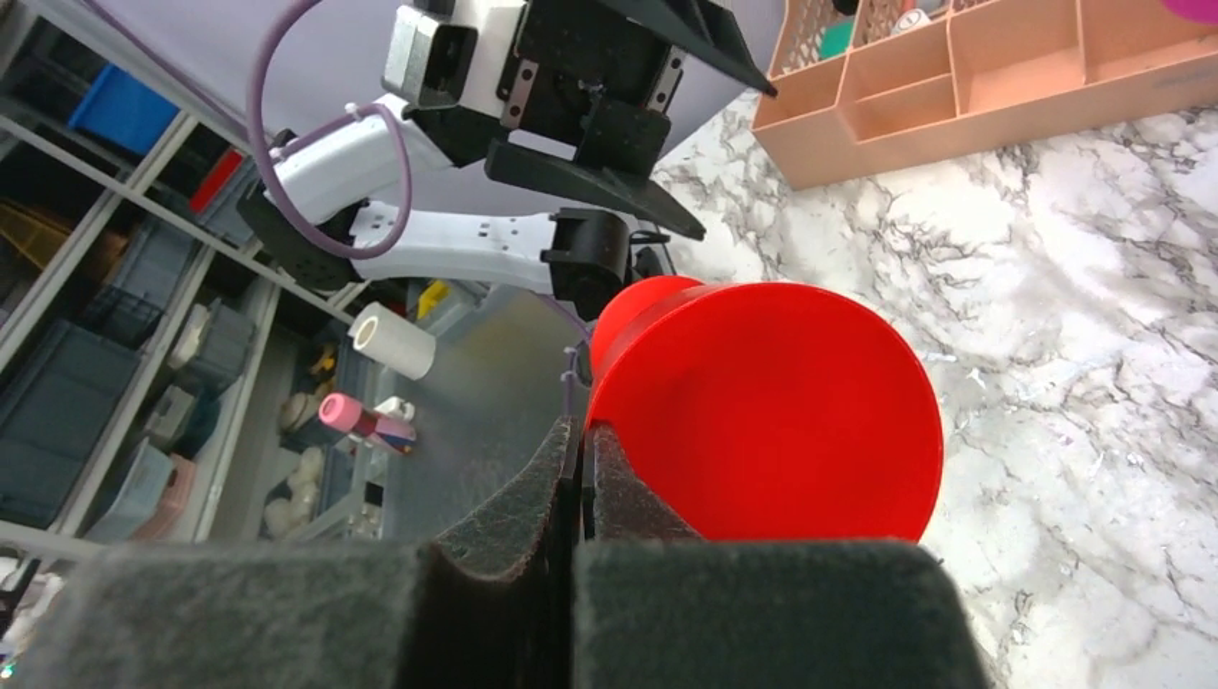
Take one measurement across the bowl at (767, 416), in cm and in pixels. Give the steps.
Actual span ≈ 8.3 cm
Opposite edges: (591, 404), (940, 417)
Apparent span = sqrt((940 - 591)^2 + (417 - 404)^2) = 349 px
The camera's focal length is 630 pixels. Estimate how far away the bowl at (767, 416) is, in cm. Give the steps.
Distance from the camera = focal length * actual span / apparent span = 630 * 8.3 / 349 = 15.0 cm
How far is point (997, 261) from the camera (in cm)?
45.2
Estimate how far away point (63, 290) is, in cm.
195.6
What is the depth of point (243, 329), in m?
2.378
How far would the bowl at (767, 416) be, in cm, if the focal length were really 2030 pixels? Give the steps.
Distance from the camera = focal length * actual span / apparent span = 2030 * 8.3 / 349 = 48.3 cm
